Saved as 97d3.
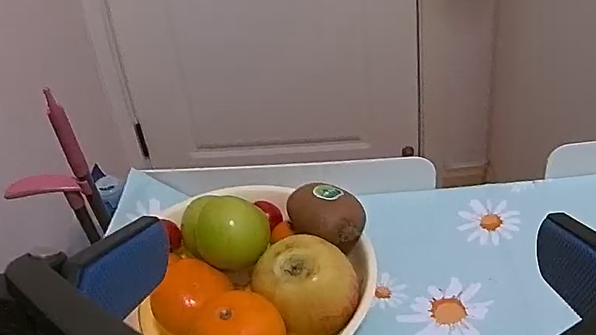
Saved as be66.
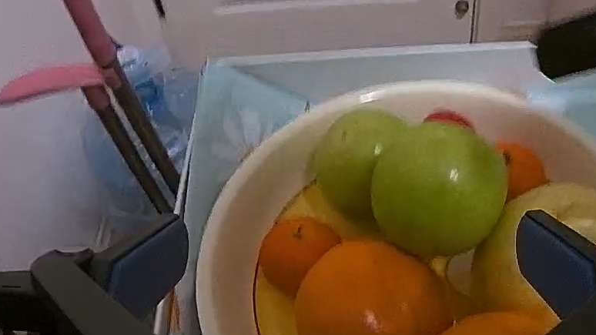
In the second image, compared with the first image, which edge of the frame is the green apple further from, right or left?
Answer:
left
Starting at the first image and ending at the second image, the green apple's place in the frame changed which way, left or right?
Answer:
right
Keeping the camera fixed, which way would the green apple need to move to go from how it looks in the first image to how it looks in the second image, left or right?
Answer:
right
